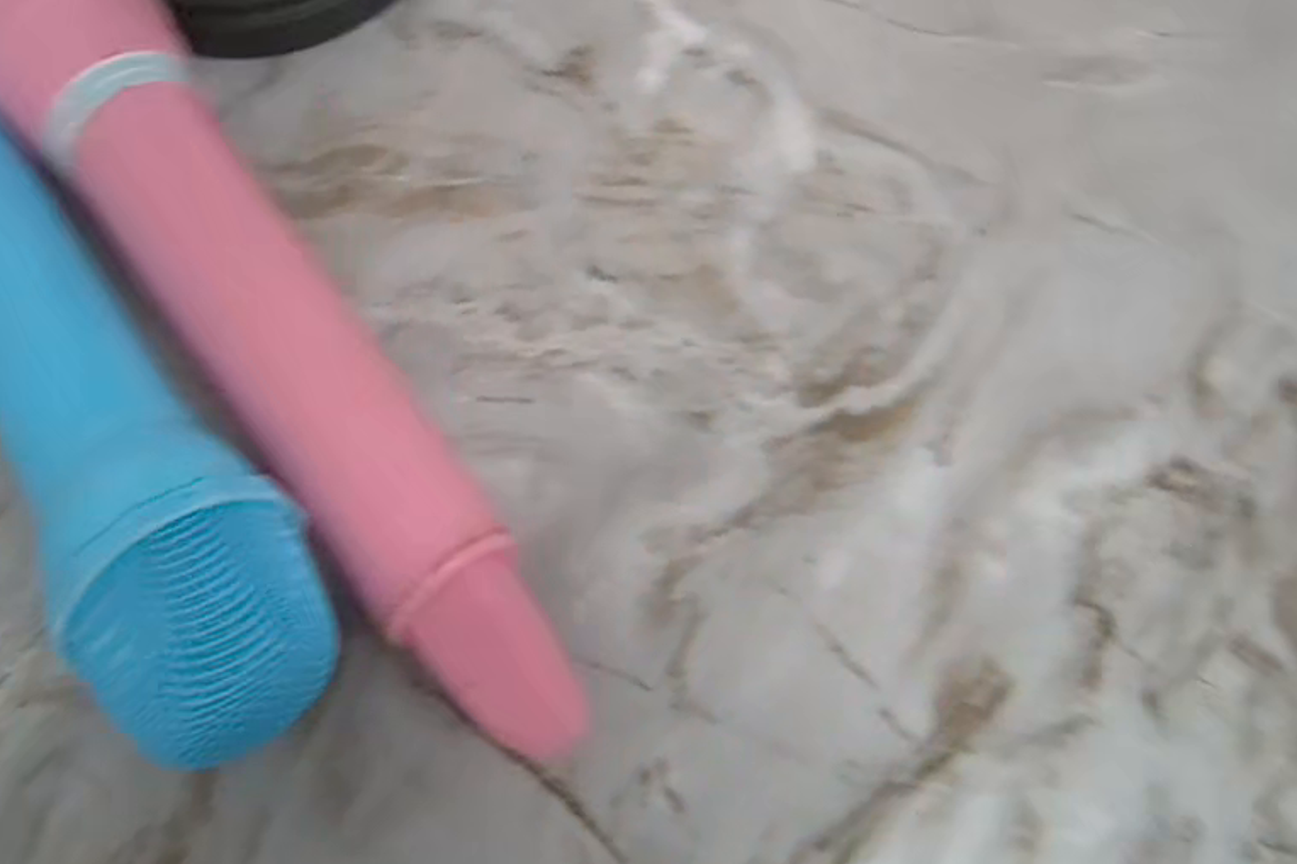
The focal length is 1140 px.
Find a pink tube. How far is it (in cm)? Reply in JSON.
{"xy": [63, 31], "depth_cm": 25.7}
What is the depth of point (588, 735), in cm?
23.1
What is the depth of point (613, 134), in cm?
29.2
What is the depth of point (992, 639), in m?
0.238
